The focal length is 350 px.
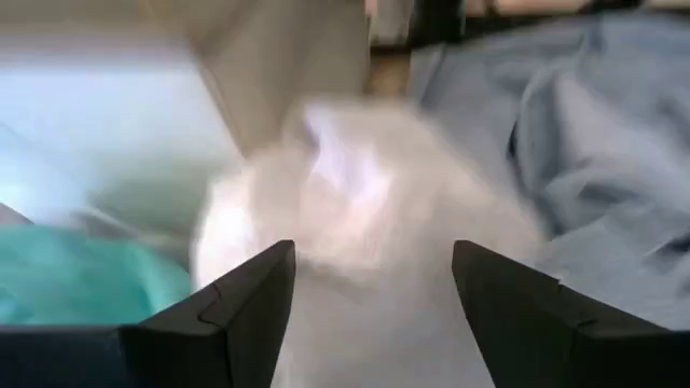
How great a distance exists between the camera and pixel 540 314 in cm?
6.6

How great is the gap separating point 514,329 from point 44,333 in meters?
0.08

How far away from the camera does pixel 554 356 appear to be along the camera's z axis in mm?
63

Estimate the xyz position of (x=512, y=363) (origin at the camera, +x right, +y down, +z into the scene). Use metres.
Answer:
(0.036, 0.036, 0.076)

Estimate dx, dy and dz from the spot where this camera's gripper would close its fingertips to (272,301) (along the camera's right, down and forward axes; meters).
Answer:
(-0.028, 0.005, -0.029)

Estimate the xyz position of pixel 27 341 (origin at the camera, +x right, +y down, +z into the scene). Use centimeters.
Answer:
(-3.1, 1.4, 3.3)

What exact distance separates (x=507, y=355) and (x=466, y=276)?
0.076ft

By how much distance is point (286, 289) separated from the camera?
92mm

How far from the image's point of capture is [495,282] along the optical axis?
0.266 feet

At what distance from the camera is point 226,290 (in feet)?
0.23

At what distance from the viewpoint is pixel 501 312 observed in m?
0.08

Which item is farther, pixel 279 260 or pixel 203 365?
pixel 279 260

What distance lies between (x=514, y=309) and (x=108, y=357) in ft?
0.24

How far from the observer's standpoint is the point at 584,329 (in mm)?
57

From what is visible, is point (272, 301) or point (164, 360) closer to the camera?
point (164, 360)

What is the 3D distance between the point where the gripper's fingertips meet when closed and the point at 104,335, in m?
0.08

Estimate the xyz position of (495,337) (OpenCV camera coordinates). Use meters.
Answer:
(0.035, 0.033, 0.082)

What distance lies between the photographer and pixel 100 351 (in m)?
0.03

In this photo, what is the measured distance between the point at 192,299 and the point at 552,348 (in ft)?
0.22

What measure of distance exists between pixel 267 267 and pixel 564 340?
0.06 meters

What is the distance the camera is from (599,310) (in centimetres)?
6.3
